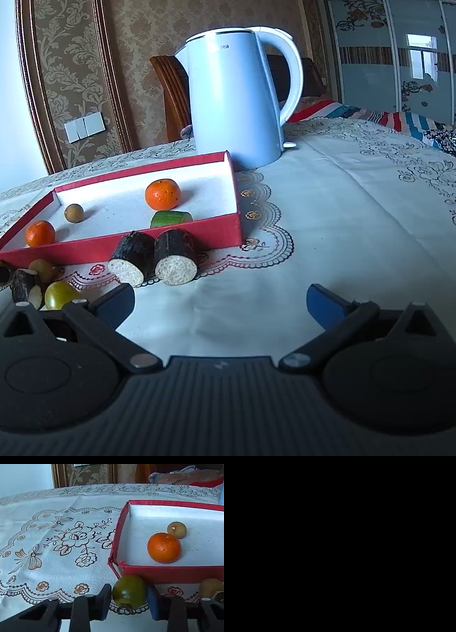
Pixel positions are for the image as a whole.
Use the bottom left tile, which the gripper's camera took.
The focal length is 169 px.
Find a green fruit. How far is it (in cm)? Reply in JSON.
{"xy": [128, 591], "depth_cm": 14.2}
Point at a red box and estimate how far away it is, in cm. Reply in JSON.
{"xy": [198, 572], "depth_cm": 17.2}
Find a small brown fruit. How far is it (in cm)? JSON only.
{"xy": [176, 530], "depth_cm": 25.9}
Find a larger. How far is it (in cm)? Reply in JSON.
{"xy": [163, 548], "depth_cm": 20.3}
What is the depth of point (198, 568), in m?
0.17
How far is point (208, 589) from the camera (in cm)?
15.5
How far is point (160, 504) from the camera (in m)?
0.33
